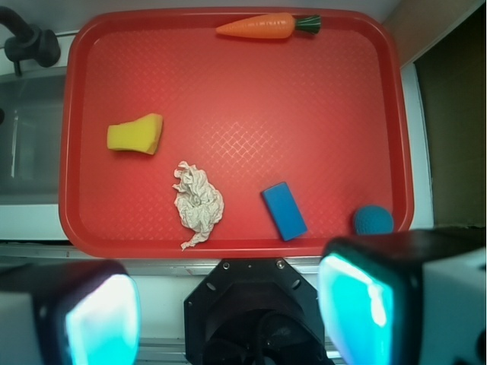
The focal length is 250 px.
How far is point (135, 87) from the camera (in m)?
0.30
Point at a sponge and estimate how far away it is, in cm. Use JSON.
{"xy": [135, 135], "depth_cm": 26.7}
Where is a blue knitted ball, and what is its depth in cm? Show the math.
Location: (371, 220)
Edges: (353, 219), (393, 219)
Span in pixels = 393 - 353 = 40 px
Physical span: about 4.4 cm
Depth = focal length * physical span / span in pixels = 250 * 4.4 / 40 = 27.5 cm
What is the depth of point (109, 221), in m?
0.28
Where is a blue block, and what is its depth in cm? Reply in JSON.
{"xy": [283, 211], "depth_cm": 27.6}
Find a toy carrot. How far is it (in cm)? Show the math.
Location: (263, 27)
Edges: (221, 25), (319, 25)
Span in pixels = 319 - 221 = 98 px
Physical span: about 11.8 cm
Depth = focal length * physical span / span in pixels = 250 * 11.8 / 98 = 30.1 cm
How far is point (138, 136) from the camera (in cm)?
26.7
